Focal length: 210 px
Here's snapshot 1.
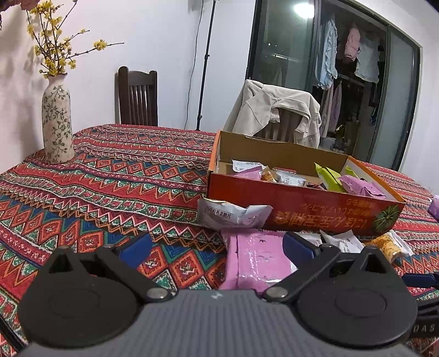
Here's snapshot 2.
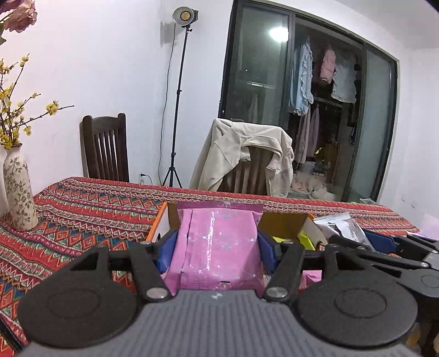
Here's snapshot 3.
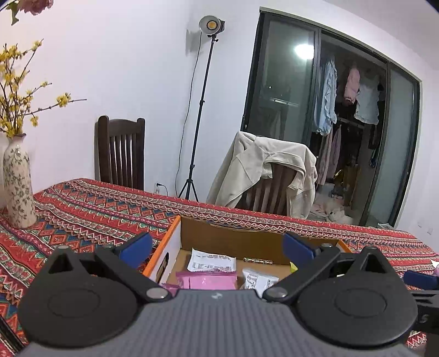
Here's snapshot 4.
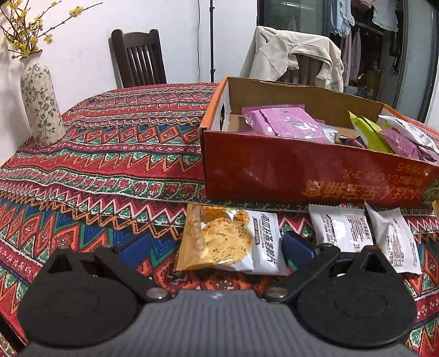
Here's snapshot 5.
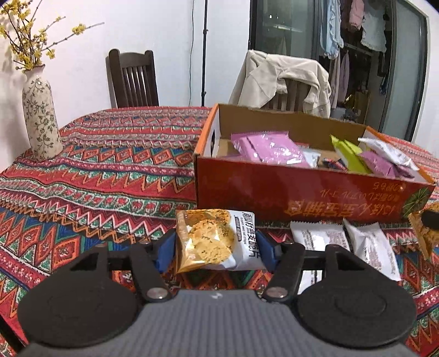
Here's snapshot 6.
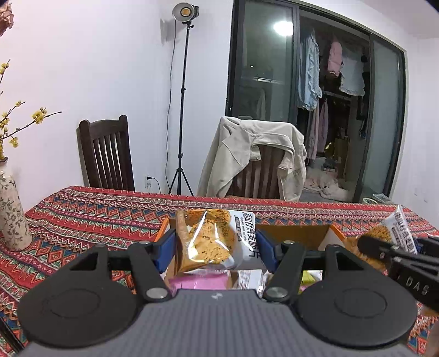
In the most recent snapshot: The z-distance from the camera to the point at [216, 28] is 147.1 cm.
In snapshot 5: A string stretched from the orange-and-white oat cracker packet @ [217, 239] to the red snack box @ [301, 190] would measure 9.3 cm.
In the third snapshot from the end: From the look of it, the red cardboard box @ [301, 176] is 15.7 cm from the camera.
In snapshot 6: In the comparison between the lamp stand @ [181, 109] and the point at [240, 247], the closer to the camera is the point at [240, 247].
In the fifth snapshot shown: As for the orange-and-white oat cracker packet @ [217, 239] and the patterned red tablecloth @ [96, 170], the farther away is the patterned red tablecloth.
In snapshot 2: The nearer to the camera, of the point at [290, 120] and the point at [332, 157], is the point at [290, 120].
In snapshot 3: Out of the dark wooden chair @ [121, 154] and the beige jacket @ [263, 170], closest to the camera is the dark wooden chair.
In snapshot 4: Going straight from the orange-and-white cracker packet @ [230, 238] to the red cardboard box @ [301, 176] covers 7.8 cm.
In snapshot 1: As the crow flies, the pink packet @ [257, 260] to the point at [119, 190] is 22.8 cm.
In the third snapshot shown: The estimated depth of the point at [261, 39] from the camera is 162.7 cm.
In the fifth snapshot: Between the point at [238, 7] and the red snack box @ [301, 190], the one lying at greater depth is the point at [238, 7].
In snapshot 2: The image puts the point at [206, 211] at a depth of 15.8 cm.
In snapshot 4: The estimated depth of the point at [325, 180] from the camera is 15.7 cm.
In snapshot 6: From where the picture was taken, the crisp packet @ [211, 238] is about 13.7 cm away.
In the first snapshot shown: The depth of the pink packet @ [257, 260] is 18.1 cm.
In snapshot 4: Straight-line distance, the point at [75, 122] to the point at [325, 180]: 47.6 cm.
